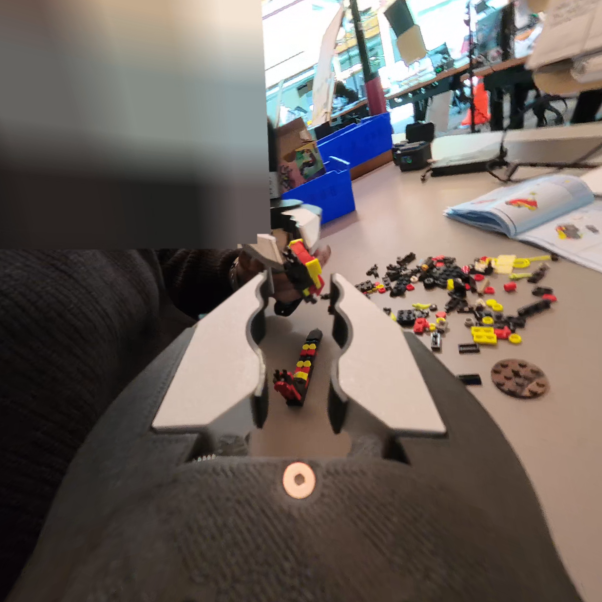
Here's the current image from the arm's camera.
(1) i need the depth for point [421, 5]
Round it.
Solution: 417 cm
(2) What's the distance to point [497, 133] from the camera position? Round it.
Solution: 66 cm
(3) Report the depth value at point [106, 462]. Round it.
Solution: 6 cm
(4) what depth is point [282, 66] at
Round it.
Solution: 487 cm
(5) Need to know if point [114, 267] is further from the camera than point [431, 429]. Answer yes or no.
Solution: Yes
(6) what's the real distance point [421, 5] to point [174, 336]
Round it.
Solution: 646 cm
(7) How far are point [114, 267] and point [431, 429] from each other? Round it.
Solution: 27 cm
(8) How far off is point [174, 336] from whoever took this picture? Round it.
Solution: 32 cm
